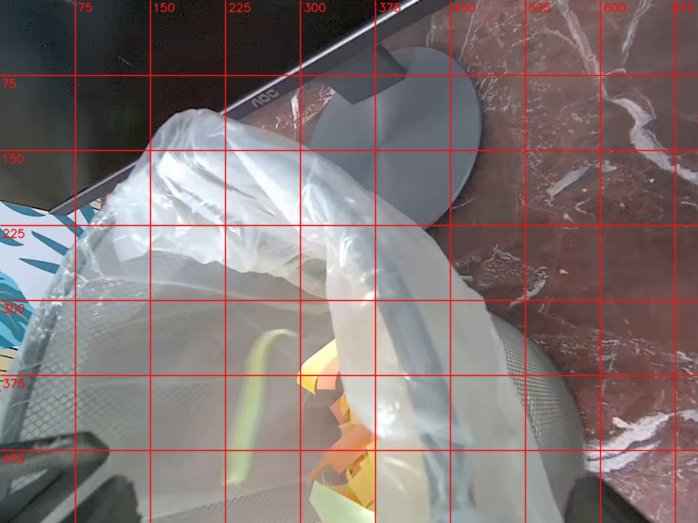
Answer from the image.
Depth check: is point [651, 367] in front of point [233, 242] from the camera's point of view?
No.
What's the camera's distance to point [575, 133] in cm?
35.2
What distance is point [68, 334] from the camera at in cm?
22.6
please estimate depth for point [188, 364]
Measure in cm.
27.7
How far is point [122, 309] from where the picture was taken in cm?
23.5
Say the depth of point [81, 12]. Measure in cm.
22.7
